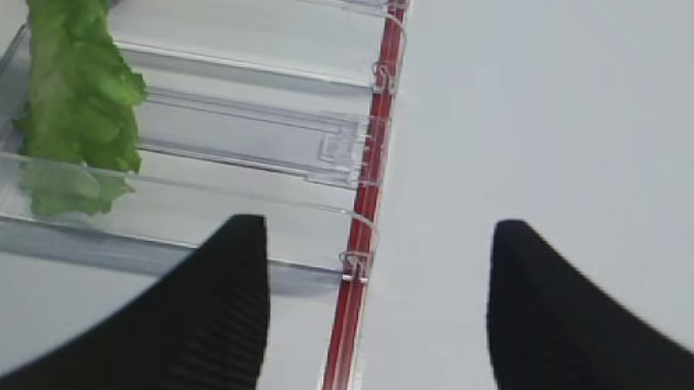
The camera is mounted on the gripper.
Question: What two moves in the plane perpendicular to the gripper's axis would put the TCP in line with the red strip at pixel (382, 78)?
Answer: 0.1 centimeters to the left, then 4.9 centimeters down.

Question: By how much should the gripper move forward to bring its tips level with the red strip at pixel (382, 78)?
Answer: About 24.0 centimeters.

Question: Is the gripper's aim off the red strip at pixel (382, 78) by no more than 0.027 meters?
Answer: No.

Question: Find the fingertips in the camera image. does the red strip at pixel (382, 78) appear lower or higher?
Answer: Higher.

